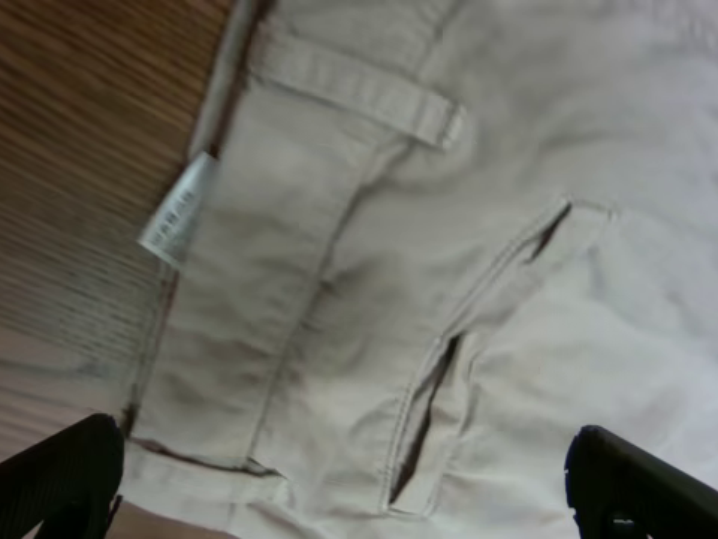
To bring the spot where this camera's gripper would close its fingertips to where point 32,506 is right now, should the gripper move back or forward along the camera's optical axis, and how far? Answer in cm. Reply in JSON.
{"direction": "back", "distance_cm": 2.7}

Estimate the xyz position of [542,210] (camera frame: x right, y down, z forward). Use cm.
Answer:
(7.0, -2.3, 18.6)

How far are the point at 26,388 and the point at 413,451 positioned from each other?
157 millimetres

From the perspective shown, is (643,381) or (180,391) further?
(643,381)

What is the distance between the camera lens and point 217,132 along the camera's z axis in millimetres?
156

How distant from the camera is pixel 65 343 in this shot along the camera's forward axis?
0.568 feet

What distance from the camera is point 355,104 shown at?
0.160 metres

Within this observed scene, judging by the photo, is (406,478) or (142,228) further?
(406,478)

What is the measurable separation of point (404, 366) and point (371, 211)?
6.5 centimetres

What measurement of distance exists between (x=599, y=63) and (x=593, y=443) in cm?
14.2

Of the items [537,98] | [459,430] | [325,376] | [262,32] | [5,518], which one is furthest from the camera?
[459,430]

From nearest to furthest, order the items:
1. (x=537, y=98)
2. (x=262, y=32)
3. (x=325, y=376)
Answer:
(x=262, y=32)
(x=537, y=98)
(x=325, y=376)

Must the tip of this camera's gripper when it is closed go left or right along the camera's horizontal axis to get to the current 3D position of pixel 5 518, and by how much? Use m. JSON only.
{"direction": "left", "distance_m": 0.044}

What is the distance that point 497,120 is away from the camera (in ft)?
0.573

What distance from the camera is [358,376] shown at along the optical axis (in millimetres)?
195

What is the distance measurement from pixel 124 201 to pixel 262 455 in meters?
0.117

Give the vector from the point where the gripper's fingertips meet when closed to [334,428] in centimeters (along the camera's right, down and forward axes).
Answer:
(-0.7, 3.2, 10.6)

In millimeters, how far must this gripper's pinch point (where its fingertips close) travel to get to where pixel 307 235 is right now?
93

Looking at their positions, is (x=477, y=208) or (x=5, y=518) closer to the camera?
(x=5, y=518)

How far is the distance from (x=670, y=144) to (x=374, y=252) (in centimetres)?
12.3

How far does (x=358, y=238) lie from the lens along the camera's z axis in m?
0.179

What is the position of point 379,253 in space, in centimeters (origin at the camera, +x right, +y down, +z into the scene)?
(0.7, -0.6, 18.1)

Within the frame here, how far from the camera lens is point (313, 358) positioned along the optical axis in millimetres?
192

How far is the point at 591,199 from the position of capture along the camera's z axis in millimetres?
189

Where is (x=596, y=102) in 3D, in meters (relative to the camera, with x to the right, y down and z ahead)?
(0.086, -0.061, 0.178)

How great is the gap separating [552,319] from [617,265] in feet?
0.112

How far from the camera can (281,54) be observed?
0.150 metres
